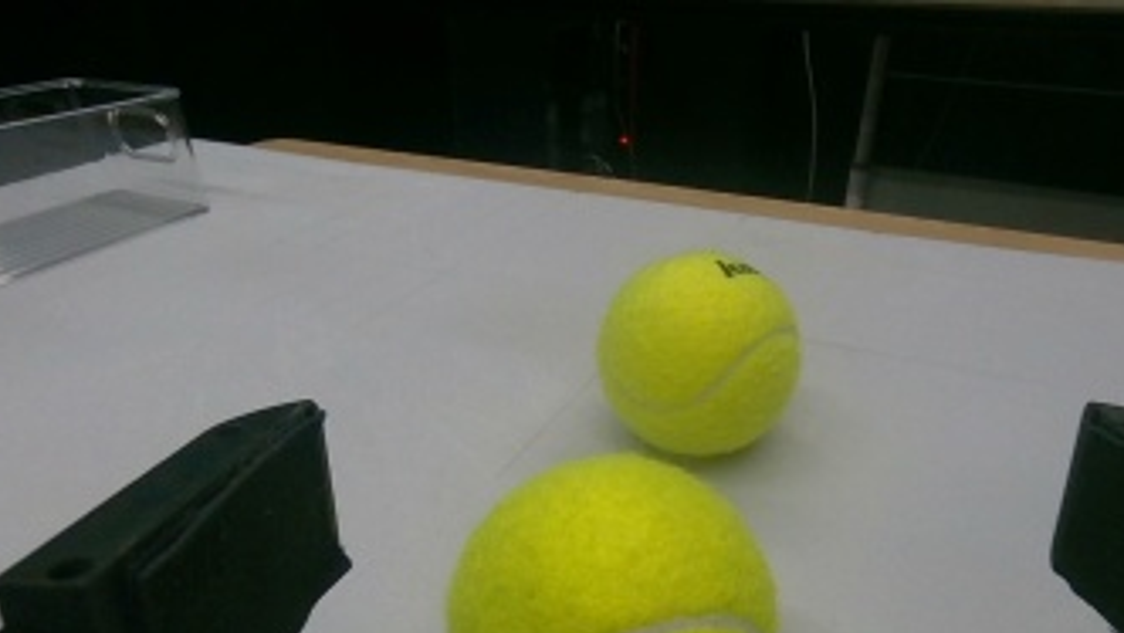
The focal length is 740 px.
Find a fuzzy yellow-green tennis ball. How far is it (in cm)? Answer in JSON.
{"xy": [611, 590], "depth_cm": 12.2}
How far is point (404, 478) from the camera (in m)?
0.243
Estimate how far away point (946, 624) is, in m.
0.192
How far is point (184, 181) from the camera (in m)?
0.458
